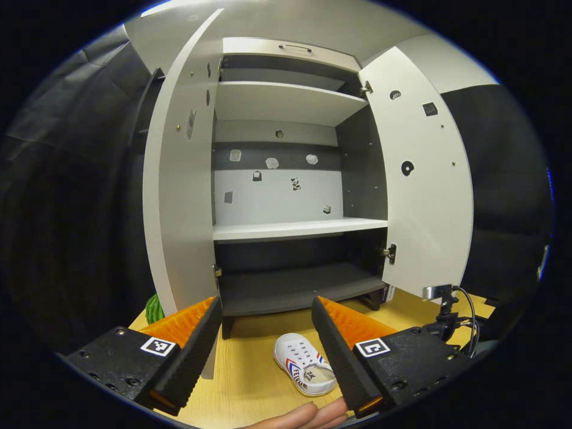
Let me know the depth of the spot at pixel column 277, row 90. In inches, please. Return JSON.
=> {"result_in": 17.5}
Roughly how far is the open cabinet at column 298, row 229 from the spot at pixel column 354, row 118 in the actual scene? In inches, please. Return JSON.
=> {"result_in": 20.4}
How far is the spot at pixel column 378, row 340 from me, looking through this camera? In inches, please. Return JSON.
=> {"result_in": 2.6}
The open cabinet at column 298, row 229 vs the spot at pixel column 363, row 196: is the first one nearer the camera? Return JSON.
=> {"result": true}
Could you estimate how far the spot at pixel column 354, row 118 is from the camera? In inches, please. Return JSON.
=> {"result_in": 22.8}
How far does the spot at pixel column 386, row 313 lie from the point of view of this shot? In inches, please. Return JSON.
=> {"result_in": 18.0}
